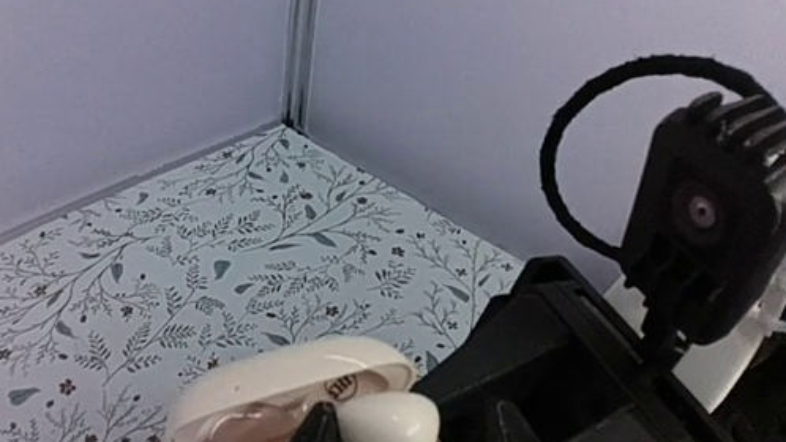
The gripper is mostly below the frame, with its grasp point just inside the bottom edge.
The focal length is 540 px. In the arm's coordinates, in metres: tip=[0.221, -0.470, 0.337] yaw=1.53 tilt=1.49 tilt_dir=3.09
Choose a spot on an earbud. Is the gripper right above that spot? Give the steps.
Earbud: at (387, 428)
Where the gripper would land: (413, 424)
Gap right in the picture ≈ -0.006 m
Gap up in the picture ≈ -0.004 m
Picture right, in the arm's axes = (cos(yaw), sin(yaw)) = (cos(1.53), sin(1.53)) = (0.041, 0.999)
Picture up, in the arm's axes = (-sin(yaw), cos(yaw)) = (-0.999, 0.041)
Move = gap right × picture right + gap up × picture up = -0.006 × (0.041, 0.999) + (-0.004) × (-0.999, 0.041) = (0.004, -0.006) m
New position = tip + move = (0.221, -0.470) + (0.004, -0.006) = (0.225, -0.476) m
Distance to move = √(0.004² + (-0.006)²) = 0.007 m
Lined up (within 0.02 m)? 0.007 < 0.02, so yes
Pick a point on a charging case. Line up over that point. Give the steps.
Charging case: at (243, 411)
Where the gripper would land: (413, 424)
Gap right in the picture ≈ -0.032 m
Gap up in the picture ≈ -0.003 m
Picture right, in the arm's axes = (cos(yaw), sin(yaw)) = (cos(1.53), sin(1.53)) = (0.041, 0.999)
Picture up, in the arm's axes = (-sin(yaw), cos(yaw)) = (-0.999, 0.041)
Move = gap right × picture right + gap up × picture up = -0.032 × (0.041, 0.999) + (-0.003) × (-0.999, 0.041) = (0.002, -0.032) m
New position = tip + move = (0.221, -0.470) + (0.002, -0.032) = (0.223, -0.502) m
Distance to move = √(0.002² + (-0.032)²) = 0.032 m
Lined up to begin with (within 0.02 m)? 0.032 ≥ 0.02, so no
